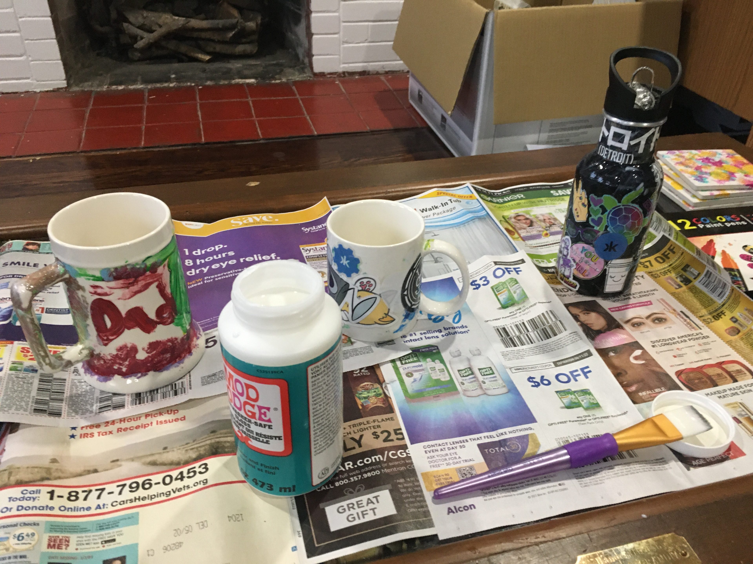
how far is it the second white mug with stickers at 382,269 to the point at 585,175 Around 0.199 metres
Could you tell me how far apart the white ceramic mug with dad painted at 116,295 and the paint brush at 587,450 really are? Around 0.350 metres
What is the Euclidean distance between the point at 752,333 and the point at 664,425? Around 0.161 metres
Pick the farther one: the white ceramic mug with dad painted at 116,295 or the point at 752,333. The point at 752,333
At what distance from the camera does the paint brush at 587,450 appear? Around 0.545 metres
